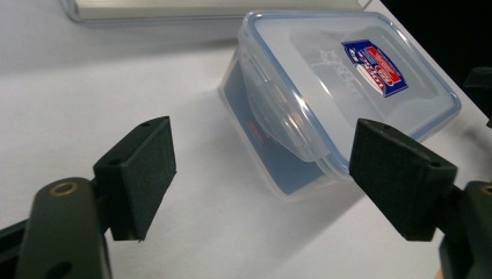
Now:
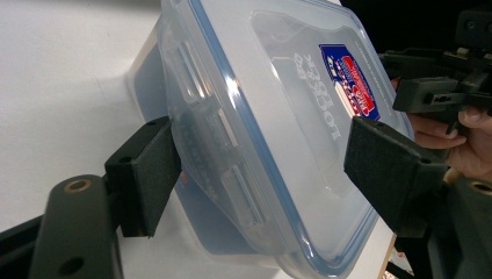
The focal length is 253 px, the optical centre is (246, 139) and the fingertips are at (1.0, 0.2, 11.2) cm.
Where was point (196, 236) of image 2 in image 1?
[274, 182]
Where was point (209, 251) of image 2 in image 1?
[285, 193]
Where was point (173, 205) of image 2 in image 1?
[250, 157]
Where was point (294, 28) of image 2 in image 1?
[320, 35]
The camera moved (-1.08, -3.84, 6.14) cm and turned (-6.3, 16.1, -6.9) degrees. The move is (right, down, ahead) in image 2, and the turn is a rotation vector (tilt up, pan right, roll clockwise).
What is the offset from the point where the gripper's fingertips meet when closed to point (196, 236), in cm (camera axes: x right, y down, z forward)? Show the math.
Match in image 1: (274, 182)
Lens distortion: small
With the camera's turn undone = (274, 182) rotated by (6.3, -16.1, 6.9) degrees = (199, 153)
Parallax in y = 153 - 236 = -83 px
Pixels from centre = 153 - 139 = 14 px
Depth = (focal length * move down - pixels from centre * move ahead) / parallax = (253 * (-3.84) - 14 * 6.14) / (-83) = (-971.52 - 85.96) / (-83) = -1057.48 / (-83) = 12.7 cm
Right of the camera = (x - centre x) * depth / focal length = (196 - 246) * 12.7 / 253 = -2.5 cm
Down from the camera = (y - centre y) * depth / focal length = (236 - 139) * 12.7 / 253 = 4.9 cm
Offset = (right, down, depth) - fingertips = (-2.5, 4.9, 12.7) - (1.0, 0.2, 11.2) = (-3.5, 4.7, 1.5) cm
Is that point where the fingertips would close? no
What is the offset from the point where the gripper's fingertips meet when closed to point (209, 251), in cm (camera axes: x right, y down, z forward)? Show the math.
Match in image 1: (285, 193)
Lens distortion: small
With the camera's turn undone = (285, 193) rotated by (6.3, -16.1, 6.9) degrees = (208, 164)
Parallax in y = 164 - 251 = -87 px
Pixels from centre = 164 - 139 = 25 px
Depth = (focal length * move down - pixels from centre * move ahead) / parallax = (253 * (-3.84) - 25 * 6.14) / (-87) = (-971.52 - 153.5) / (-87) = -1125.02 / (-87) = 12.9 cm
Right of the camera = (x - centre x) * depth / focal length = (209 - 246) * 12.9 / 253 = -1.9 cm
Down from the camera = (y - centre y) * depth / focal length = (251 - 139) * 12.9 / 253 = 5.7 cm
Offset = (right, down, depth) - fingertips = (-1.9, 5.7, 12.9) - (1.0, 0.2, 11.2) = (-2.9, 5.5, 1.7) cm
Is that point where the fingertips would close? no
